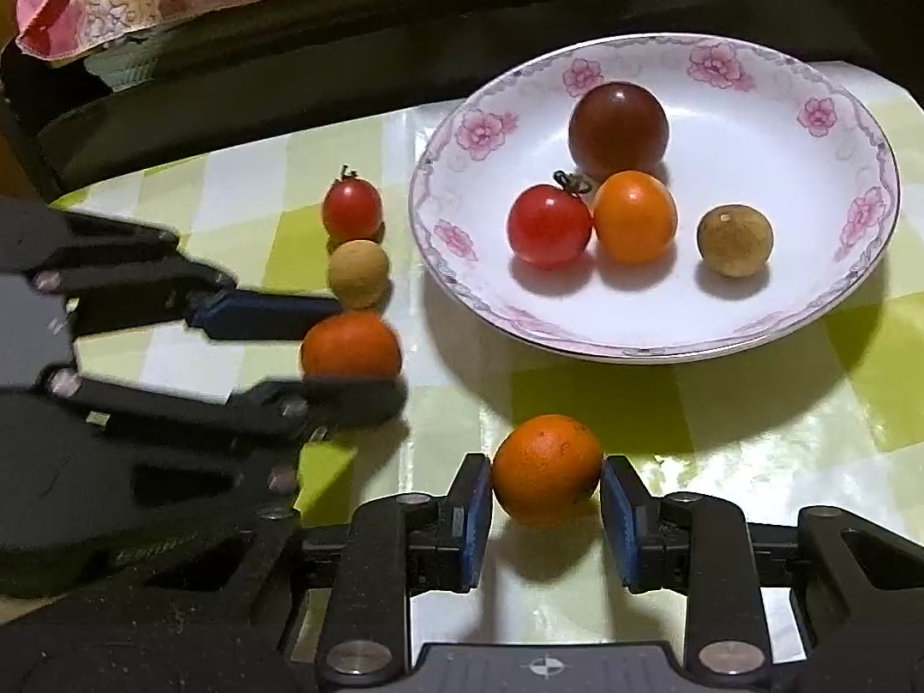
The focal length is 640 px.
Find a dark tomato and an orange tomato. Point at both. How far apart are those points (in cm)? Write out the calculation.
Dark tomato: pixel (618, 129), depth ~ 23.6 cm
Orange tomato: pixel (635, 217), depth ~ 21.7 cm
Offset in the image plane ~ 3.7 cm
Depth offset = 23.6 - 21.7 = 1.9 cm
Distance = sqrt(offset in the image plane**2 + depth offset**2) = sqrt(3.7**2 + 1.9**2) = 4.2 cm
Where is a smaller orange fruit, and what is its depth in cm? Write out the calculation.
Position in the image: (546, 468)
Edge pixels: (509, 514), (583, 425)
Apparent size = sqrt((583 - 509)**2 + (514 - 425)**2) = 116 px
Real size ~ 2.7 cm
Distance from the camera = focal length * real size / apparent size = 640 * 2.7 / 116 = 14.9 cm
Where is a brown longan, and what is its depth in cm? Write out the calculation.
Position in the image: (735, 241)
Edge pixels: (696, 242), (773, 242)
Apparent size = 773 - 696 = 77 px
Real size ~ 2.6 cm
Distance from the camera = focal length * real size / apparent size = 640 * 2.6 / 77 = 21.6 cm
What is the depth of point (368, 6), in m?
0.300
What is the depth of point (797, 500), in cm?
17.1
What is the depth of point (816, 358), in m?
0.199
